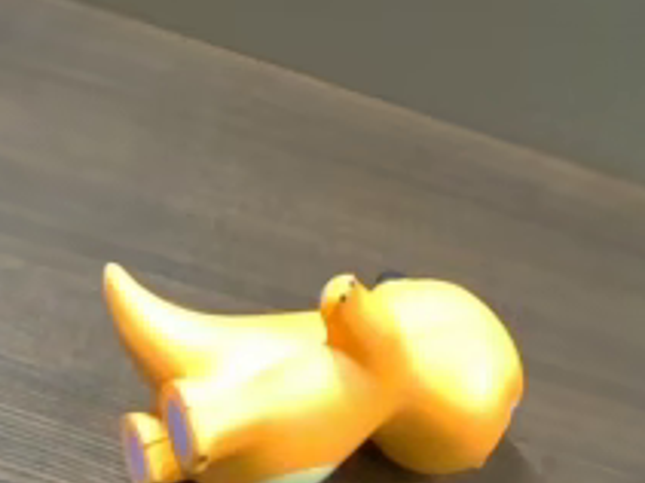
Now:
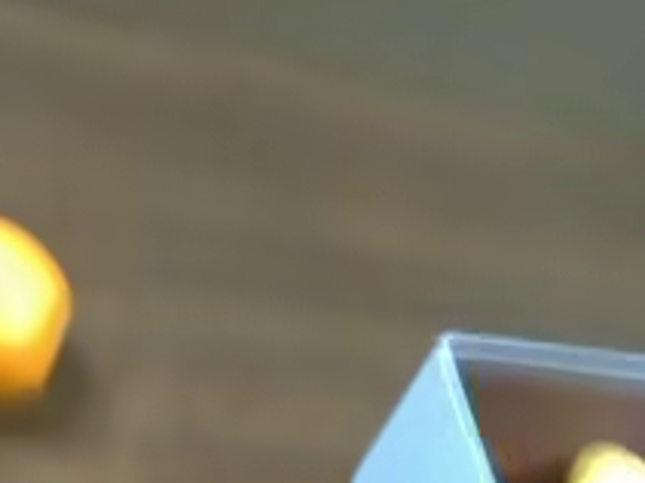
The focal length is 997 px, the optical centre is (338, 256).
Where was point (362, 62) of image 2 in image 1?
out of view
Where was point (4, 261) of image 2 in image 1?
[471, 323]
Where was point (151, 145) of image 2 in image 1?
[571, 262]
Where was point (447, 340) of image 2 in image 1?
out of view
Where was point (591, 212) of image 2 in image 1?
out of view
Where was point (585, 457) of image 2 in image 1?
out of view
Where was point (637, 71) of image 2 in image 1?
out of view
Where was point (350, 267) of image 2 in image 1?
out of view
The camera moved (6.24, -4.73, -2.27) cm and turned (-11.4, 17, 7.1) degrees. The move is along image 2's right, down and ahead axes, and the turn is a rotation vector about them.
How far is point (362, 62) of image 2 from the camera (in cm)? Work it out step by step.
Match in image 1: out of view, so can't triangulate
Depth by eye ≈ 69.1 cm
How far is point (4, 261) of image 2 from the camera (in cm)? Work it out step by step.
Match in image 1: (471, 323)
Lens distortion: small
With the camera's turn undone = (471, 323) rotated by (11.4, -17, -7.1) degrees = (167, 124)
Disparity in x = 167 - 4 = 163 px
Pixels from centre = 167 - 338 = -171 px
Depth = (focal length · move right - pixels from centre · move ahead) / disparity = (997 · 6.24 - (-171) · (-2.27)) / 163 = (6221.28 - 388.17) / 163 = 5833.11 / 163 = 35.8 cm
